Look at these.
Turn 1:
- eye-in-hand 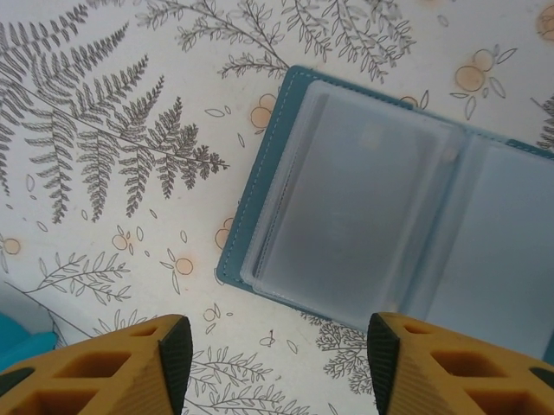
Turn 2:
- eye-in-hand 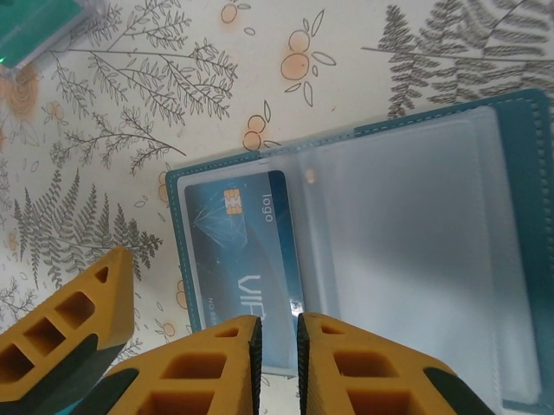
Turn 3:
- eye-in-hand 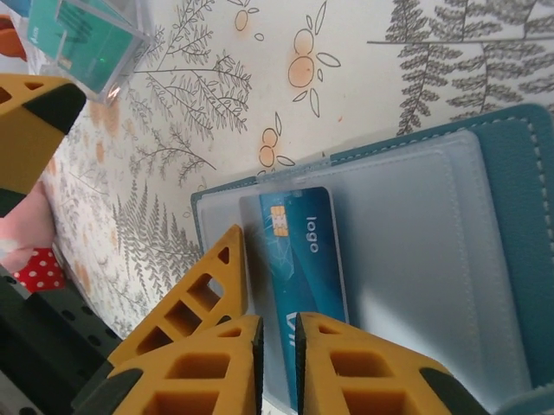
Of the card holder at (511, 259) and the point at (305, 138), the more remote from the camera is the point at (305, 138).
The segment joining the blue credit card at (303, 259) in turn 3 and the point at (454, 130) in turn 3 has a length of 5.6 centimetres.
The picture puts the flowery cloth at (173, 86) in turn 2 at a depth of 17.4 centimetres.
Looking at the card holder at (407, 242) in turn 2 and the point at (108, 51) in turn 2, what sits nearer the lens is the card holder at (407, 242) in turn 2.
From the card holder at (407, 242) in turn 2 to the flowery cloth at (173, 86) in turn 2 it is 13.5 centimetres.
